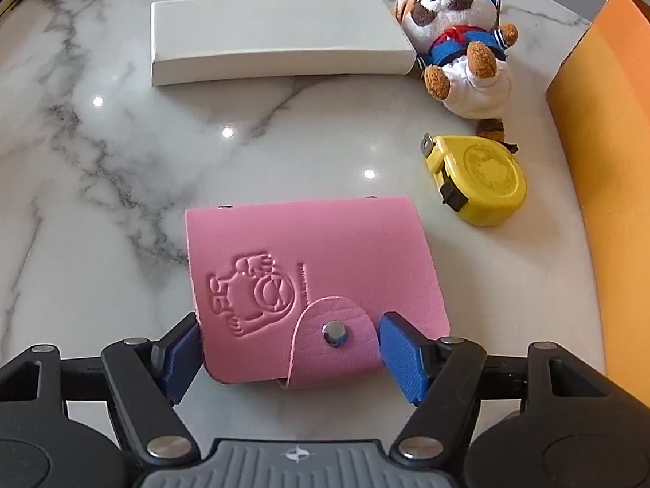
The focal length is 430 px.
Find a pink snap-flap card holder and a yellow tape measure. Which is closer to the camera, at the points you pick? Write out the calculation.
Pink snap-flap card holder: pixel (312, 272), depth: about 14.7 cm
Yellow tape measure: pixel (478, 180), depth: about 20.4 cm
Comparison: 14.7 < 20.4
Closer: pink snap-flap card holder
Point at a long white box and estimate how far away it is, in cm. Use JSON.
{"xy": [278, 38], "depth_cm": 22.0}
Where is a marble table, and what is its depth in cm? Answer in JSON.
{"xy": [94, 157], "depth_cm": 19.6}
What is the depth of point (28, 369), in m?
0.079
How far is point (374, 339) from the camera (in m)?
0.139
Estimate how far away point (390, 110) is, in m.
0.245
